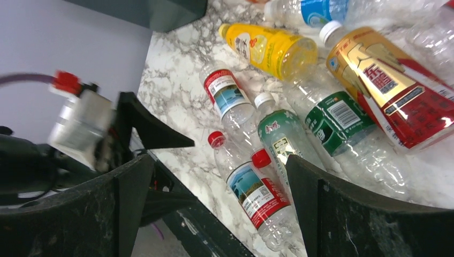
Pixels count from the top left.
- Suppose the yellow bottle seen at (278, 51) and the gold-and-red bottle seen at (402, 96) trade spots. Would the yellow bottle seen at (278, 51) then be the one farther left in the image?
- no
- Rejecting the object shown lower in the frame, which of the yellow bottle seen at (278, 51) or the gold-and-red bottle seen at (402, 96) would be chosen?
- the yellow bottle
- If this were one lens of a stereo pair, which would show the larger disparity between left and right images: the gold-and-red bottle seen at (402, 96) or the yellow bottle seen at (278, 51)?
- the gold-and-red bottle
